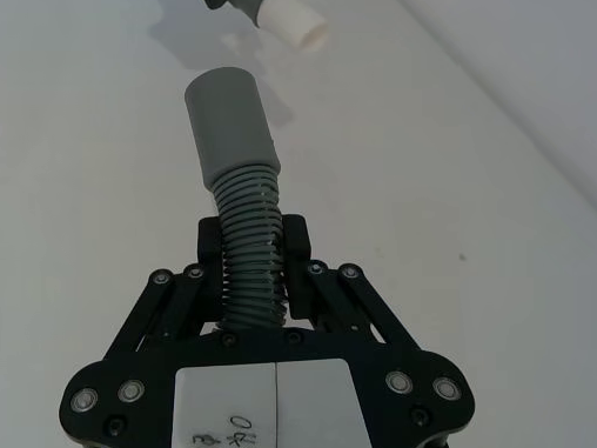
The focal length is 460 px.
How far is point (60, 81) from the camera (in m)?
0.327
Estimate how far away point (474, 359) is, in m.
0.249
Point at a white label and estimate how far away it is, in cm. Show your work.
Position in the image: (270, 415)
Edges: (174, 412), (360, 412)
Size in the image = 360 - 174 = 186 px
Actual size ≈ 4.1 cm
Depth = focal length × actual size / size in the image = 460 × 4.1 / 186 = 10.1 cm
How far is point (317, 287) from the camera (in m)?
0.144
